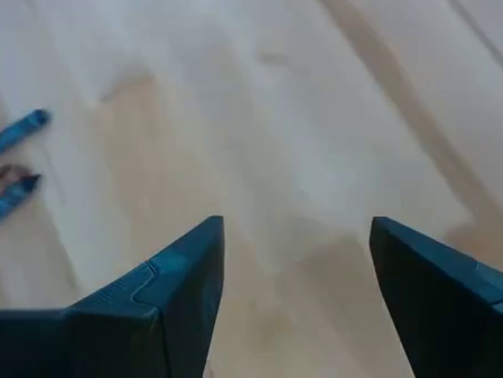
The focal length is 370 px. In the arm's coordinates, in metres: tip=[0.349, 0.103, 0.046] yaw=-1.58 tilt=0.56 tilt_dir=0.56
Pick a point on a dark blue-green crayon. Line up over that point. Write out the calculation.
Dark blue-green crayon: pixel (34, 121)
Where the gripper would land: (337, 231)
Gap right in the picture ≈ -0.169 m
Gap up in the picture ≈ 0.058 m
Picture right, in the arm's axes = (cos(yaw), sin(yaw)) = (cos(-1.58), sin(-1.58)) = (-0.009, -1.000)
Picture up, in the arm's axes = (-sin(yaw), cos(yaw)) = (1.000, -0.009)
Move = gap right × picture right + gap up × picture up = -0.169 × (-0.009, -1.000) + 0.058 × (1.000, -0.009) = (0.060, 0.168) m
Target = tip + move = (0.349, 0.103) + (0.060, 0.168) = (0.409, 0.271) m
Distance to move = √(0.060² + 0.168²) = 0.178 m
Already lined up (within 0.02 m)? 0.178 ≥ 0.02, so no
